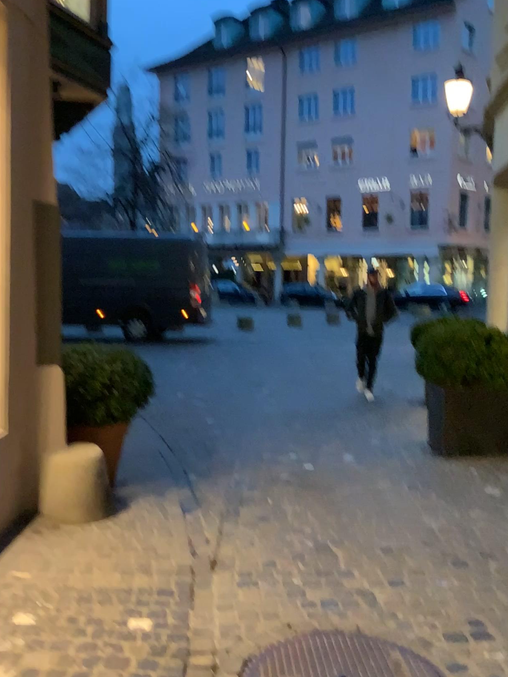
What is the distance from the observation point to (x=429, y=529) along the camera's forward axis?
3.85 m

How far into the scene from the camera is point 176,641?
2.61 metres

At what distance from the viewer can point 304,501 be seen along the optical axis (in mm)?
4388

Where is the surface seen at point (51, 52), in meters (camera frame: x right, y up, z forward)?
(-1.32, 1.86, 4.22)

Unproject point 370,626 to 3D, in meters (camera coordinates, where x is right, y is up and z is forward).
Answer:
(0.47, -1.17, 2.75)

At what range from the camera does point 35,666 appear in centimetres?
240

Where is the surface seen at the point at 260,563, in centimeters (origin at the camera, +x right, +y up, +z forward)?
(3, -113, 338)

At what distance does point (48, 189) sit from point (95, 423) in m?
1.56

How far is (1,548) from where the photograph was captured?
3.53 metres

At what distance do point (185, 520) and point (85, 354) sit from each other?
54.9 inches

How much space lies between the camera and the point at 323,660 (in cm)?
248

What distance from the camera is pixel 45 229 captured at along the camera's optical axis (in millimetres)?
3944

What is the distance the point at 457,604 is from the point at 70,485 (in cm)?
222

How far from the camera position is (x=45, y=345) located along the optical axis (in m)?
4.01

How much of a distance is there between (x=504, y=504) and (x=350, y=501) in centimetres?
97

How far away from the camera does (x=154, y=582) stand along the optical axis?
10.3 feet

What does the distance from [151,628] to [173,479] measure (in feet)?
6.86
